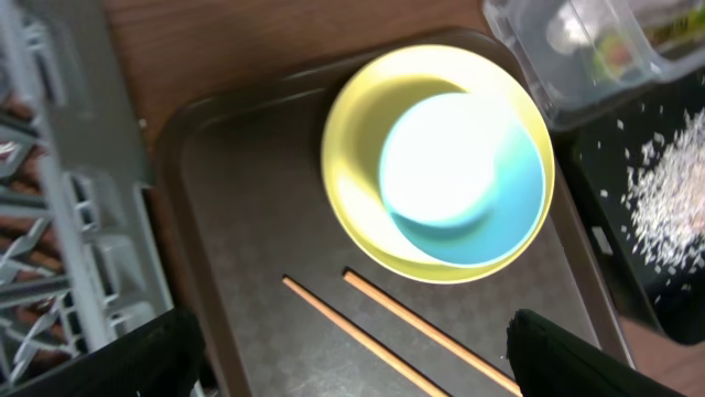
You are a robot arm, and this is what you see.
With respect to the gripper tips, the lateral displacement of the dish rack at pixel column 94, row 292 is 5 in left.
For the fingertips to be even with the yellow plate at pixel column 420, row 72, the arm must advance 9 in.
In the left-right direction, the light blue bowl at pixel column 470, row 240 is displaced from the claw by 4 in right.
Aiming the tool tip at the yellow plate at pixel column 420, row 72 without moving forward requires 2 in right and 1 in up.
From the look of it, the light blue bowl at pixel column 470, row 240 is 11 in from the camera.
